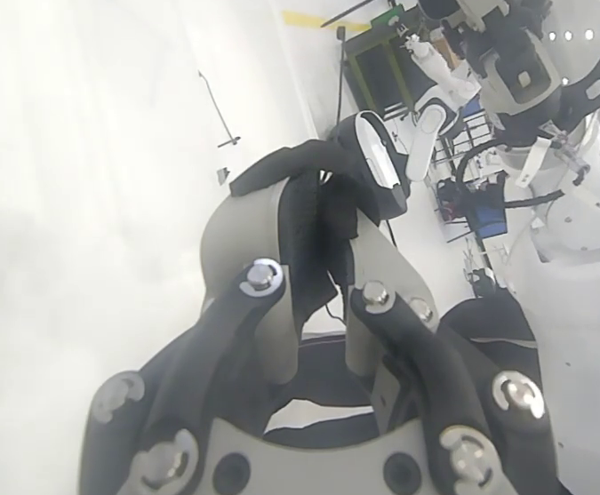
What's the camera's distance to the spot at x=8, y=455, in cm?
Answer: 24.0 cm
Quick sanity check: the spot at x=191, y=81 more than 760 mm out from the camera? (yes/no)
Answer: no
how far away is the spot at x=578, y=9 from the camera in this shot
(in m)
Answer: 5.530 m
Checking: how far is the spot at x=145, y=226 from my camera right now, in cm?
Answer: 34.5 cm
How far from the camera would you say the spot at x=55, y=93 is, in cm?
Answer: 30.1 cm
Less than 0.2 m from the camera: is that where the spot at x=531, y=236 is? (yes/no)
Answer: no
